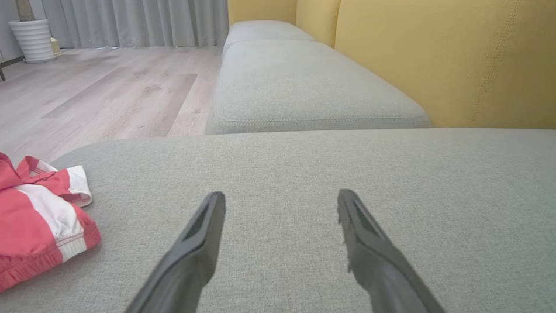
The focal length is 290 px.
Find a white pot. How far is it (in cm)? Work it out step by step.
Pixel: (31, 31)
Edge pixels: (19, 43), (50, 36)
Size in pixels = sqrt((50 - 19)^2 + (43 - 36)^2) = 32 px
True size ≈ 28.2 cm
Distance = focal length * true size / size in pixels = 290 * 28.2 / 32 = 255.6 cm
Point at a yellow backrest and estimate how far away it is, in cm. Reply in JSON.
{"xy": [480, 32], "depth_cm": 60.4}
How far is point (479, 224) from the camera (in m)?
0.29
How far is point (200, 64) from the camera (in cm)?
263.7
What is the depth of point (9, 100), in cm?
175.0
